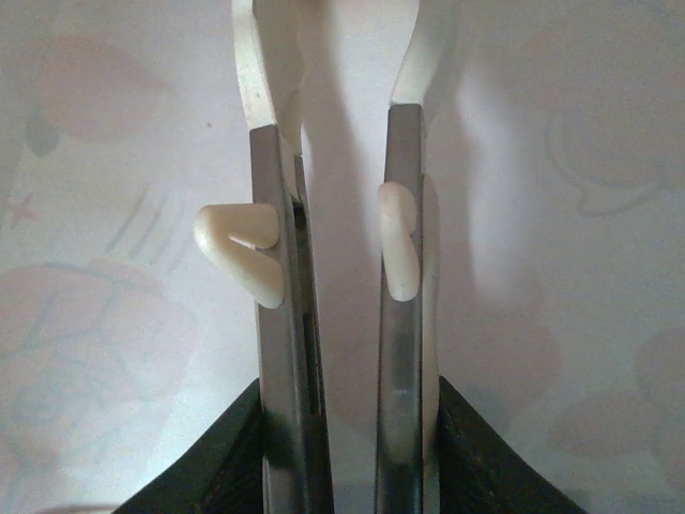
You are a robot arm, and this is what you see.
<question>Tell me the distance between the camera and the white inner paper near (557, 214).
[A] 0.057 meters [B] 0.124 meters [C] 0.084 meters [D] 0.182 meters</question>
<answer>[B] 0.124 meters</answer>
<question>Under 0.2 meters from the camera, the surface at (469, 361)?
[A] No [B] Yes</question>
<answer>[B] Yes</answer>
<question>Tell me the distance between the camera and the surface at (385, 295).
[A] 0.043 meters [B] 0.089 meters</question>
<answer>[B] 0.089 meters</answer>
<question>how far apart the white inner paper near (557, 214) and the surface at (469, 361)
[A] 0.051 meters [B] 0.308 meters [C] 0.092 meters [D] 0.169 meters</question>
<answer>[A] 0.051 meters</answer>
